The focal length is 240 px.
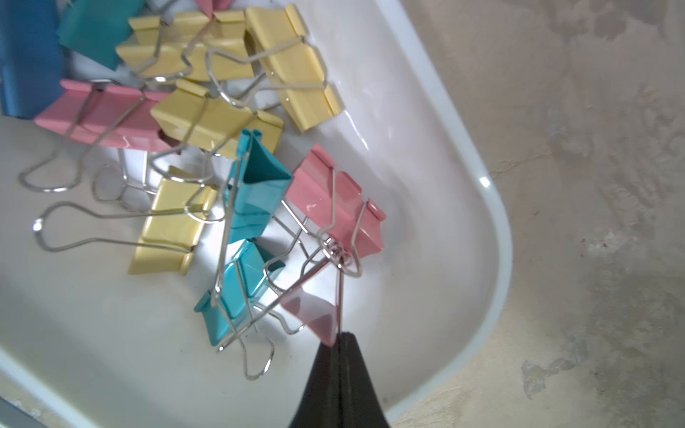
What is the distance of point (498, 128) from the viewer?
145 millimetres

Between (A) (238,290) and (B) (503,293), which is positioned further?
(A) (238,290)

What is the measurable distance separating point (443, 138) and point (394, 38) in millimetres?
32

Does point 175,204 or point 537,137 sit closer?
point 175,204

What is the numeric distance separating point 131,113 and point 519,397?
0.307 m

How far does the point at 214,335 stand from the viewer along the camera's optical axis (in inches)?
5.26

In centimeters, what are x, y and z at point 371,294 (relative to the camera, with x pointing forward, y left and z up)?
(15.2, -2.1, -4.9)

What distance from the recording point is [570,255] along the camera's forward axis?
166 millimetres

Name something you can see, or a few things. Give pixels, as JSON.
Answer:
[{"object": "teal clip", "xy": [255, 199]}, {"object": "pink clip", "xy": [314, 315]}]

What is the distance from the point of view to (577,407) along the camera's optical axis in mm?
193

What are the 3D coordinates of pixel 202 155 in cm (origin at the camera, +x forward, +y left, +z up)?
(13.0, 7.3, 2.8)

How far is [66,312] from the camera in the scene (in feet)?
0.312

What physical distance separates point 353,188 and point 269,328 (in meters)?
0.098

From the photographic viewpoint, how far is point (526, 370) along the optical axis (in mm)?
182

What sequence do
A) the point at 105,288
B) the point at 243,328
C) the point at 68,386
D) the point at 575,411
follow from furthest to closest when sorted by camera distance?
the point at 575,411
the point at 243,328
the point at 105,288
the point at 68,386

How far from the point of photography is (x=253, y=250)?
5.30 inches

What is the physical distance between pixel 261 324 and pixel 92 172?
0.118 m

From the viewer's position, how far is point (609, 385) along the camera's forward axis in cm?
19.1
